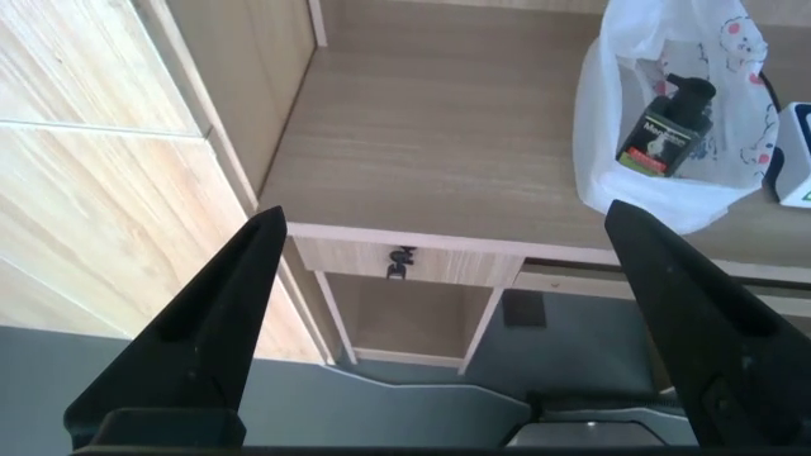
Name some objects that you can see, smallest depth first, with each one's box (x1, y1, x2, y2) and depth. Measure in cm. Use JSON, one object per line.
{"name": "wooden cabinet", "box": [0, 0, 208, 136], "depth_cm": 31.5}
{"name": "black pump bottle", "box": [617, 73, 716, 177], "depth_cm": 41.4}
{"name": "wooden cabinet", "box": [0, 127, 246, 337], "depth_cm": 51.9}
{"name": "wooden cabinet", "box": [295, 237, 523, 286], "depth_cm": 52.2}
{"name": "white plastic bag", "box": [573, 0, 778, 234], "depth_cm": 56.1}
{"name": "wooden cabinet", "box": [0, 258, 127, 338], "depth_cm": 86.8}
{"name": "wooden cabinet", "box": [318, 272, 503, 372], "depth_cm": 99.1}

